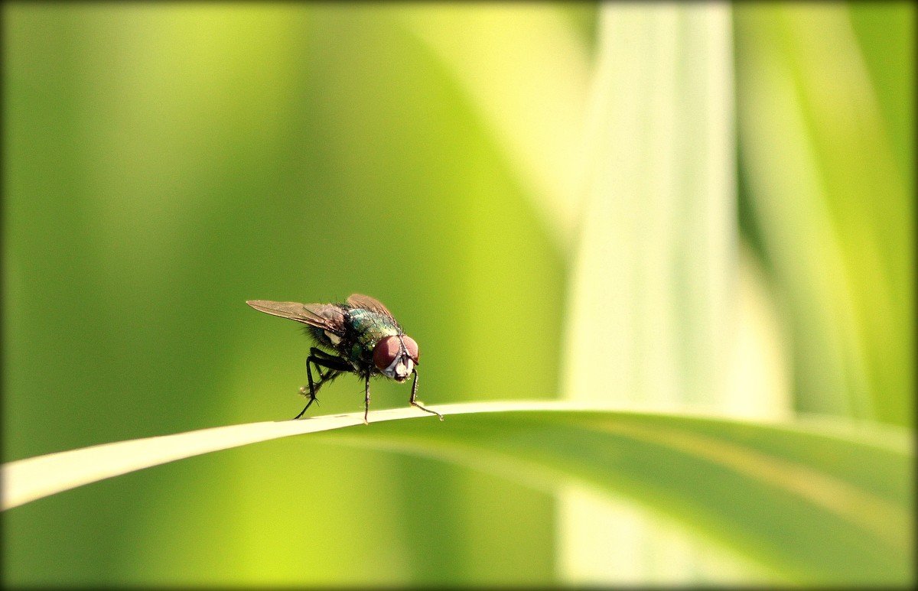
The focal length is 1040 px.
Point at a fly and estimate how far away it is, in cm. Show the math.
Position in the image: (353, 343)
Endpoints: (248, 301), (442, 417)
Size in the image = sqrt((442 - 248)**2 + (417 - 301)**2) = 226 px
Physical size ~ 1.0 cm
Depth = focal length * physical size / size in the image = 1040 * 1.0 / 226 = 4.6 cm
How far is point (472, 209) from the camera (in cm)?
5.3
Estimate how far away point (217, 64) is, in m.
0.053
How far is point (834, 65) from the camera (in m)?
0.054
